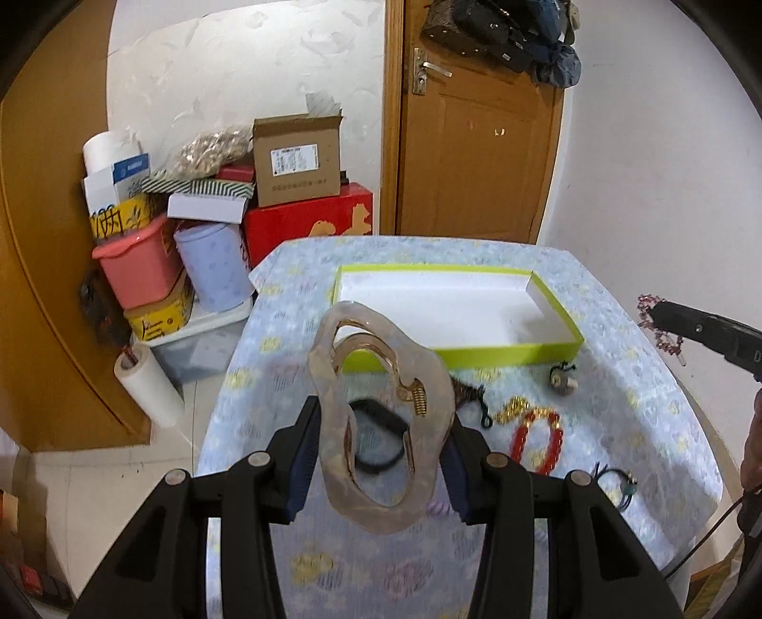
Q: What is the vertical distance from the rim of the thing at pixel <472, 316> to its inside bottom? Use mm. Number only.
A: 30
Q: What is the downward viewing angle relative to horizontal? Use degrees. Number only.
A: 38
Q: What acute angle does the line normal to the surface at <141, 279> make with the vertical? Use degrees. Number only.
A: 85
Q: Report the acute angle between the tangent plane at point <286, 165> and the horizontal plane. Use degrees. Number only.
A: 90
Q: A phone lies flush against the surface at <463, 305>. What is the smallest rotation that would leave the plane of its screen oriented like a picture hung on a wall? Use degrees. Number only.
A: 88
